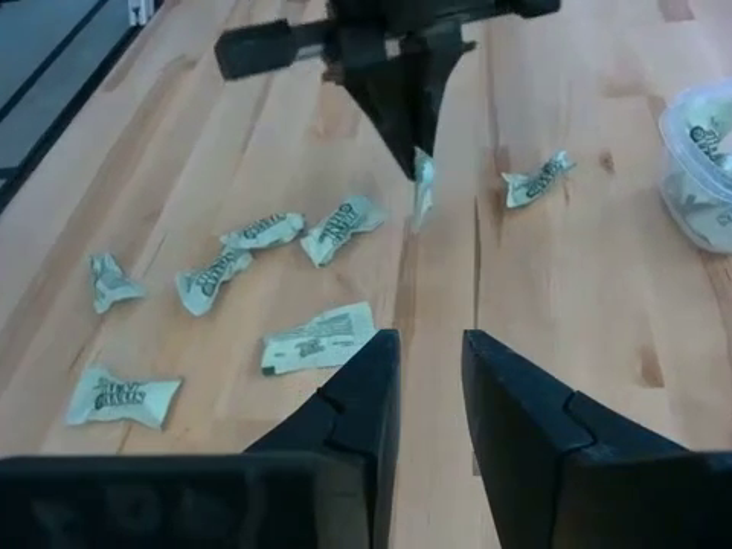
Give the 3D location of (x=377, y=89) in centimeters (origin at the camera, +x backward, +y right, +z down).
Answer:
(-25.7, 0.6, -9.6)

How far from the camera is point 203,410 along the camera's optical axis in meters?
0.260

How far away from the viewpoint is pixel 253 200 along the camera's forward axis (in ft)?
1.147

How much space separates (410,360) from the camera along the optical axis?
254 mm

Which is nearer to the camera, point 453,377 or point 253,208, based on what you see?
point 453,377

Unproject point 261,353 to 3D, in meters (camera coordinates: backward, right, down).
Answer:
(-0.274, -0.056, 0.043)

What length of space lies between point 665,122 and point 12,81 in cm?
293.8

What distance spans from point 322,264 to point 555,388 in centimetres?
23.2

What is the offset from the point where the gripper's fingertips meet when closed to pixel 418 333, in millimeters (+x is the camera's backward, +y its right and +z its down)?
(-154, 12, 13)

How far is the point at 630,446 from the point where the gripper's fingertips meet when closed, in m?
0.052

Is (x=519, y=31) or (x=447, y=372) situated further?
(x=519, y=31)

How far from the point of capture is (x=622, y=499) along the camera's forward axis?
0.049 m

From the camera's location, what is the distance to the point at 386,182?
1.100ft

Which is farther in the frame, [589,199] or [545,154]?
[545,154]

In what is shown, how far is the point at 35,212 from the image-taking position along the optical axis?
387 millimetres

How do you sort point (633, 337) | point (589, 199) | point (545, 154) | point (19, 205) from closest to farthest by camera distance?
point (633, 337)
point (589, 199)
point (545, 154)
point (19, 205)

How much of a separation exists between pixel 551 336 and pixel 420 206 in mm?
113

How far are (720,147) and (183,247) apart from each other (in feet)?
1.078

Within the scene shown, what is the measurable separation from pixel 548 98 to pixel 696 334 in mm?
204

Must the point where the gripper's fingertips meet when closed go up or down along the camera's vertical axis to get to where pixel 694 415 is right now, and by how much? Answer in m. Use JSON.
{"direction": "down", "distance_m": 0.045}

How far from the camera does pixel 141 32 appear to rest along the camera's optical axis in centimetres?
54.8

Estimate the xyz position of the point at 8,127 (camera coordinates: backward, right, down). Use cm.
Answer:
(-215.1, -150.4, -62.1)

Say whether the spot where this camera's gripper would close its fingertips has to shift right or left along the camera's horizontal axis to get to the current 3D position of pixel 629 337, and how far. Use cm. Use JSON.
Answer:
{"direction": "right", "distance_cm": 11.3}

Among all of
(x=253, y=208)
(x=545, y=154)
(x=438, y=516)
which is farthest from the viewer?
(x=253, y=208)

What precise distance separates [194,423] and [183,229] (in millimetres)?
143

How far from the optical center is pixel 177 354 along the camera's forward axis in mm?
284

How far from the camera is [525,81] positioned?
37.4 centimetres
